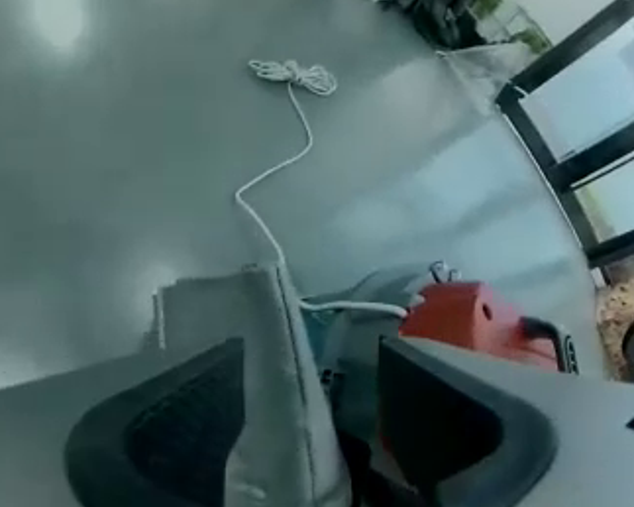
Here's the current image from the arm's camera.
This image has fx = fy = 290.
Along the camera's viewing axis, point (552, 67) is 1.591 meters out.
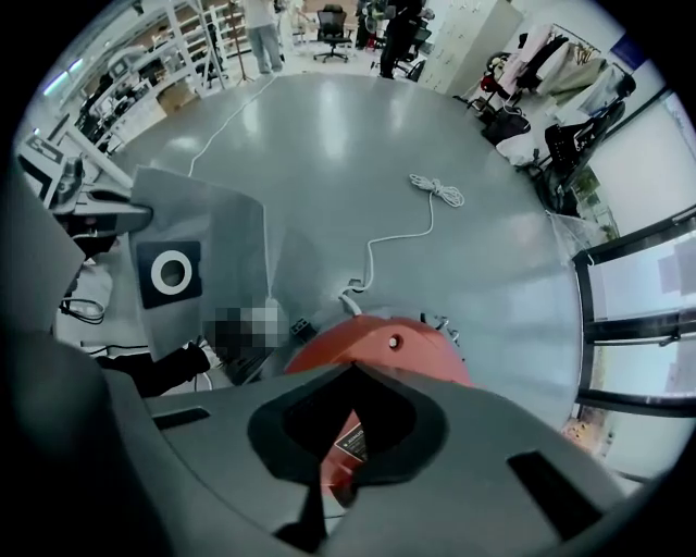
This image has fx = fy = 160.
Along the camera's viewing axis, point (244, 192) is 0.560 meters out.
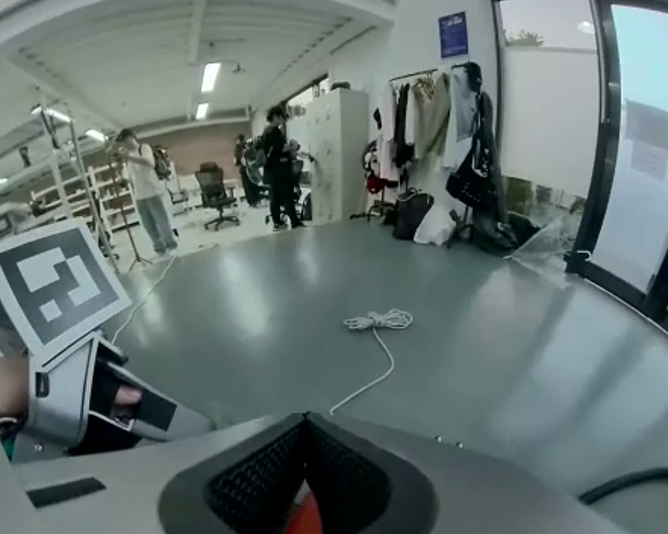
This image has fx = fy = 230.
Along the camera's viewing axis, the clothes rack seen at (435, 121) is 1.709 meters out.
